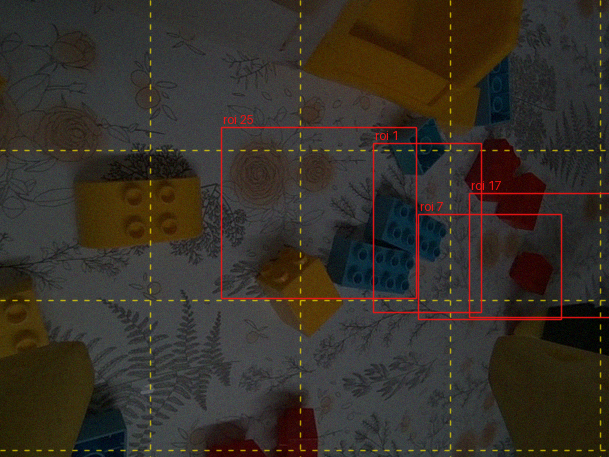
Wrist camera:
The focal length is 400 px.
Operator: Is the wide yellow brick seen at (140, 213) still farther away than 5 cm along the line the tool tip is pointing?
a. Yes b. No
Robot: a
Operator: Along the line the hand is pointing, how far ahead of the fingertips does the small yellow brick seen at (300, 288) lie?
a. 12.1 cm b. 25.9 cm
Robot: a
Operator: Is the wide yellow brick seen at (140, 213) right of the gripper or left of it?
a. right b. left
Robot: b
